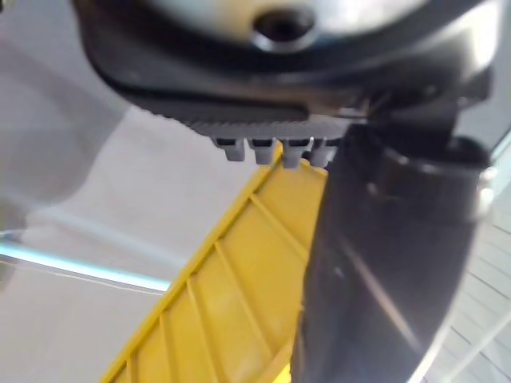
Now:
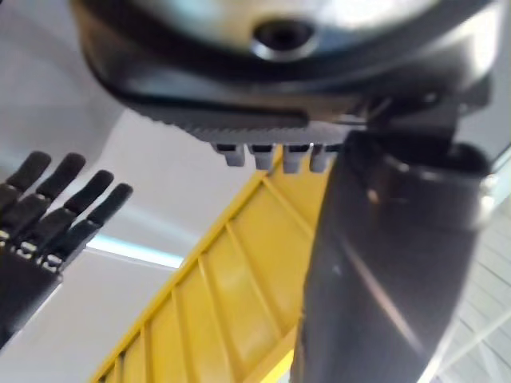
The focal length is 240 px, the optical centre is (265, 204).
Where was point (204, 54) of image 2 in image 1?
on the gripper
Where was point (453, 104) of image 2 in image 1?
on the gripper
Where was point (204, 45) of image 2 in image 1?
on the gripper
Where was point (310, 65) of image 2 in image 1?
on the gripper
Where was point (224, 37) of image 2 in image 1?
moved
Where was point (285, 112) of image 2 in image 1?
on the gripper
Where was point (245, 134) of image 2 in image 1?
on the gripper
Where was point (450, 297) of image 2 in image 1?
on the gripper
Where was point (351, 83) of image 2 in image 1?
on the gripper
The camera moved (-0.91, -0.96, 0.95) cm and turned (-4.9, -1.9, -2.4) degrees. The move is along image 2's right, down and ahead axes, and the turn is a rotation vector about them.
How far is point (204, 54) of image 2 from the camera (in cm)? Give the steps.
In image 1: it moves with the camera, so can't triangulate
Estimated depth ≈ 4.5 cm
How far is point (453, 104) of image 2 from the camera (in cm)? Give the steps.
In image 1: it moves with the camera, so can't triangulate
Estimated depth ≈ 4.7 cm
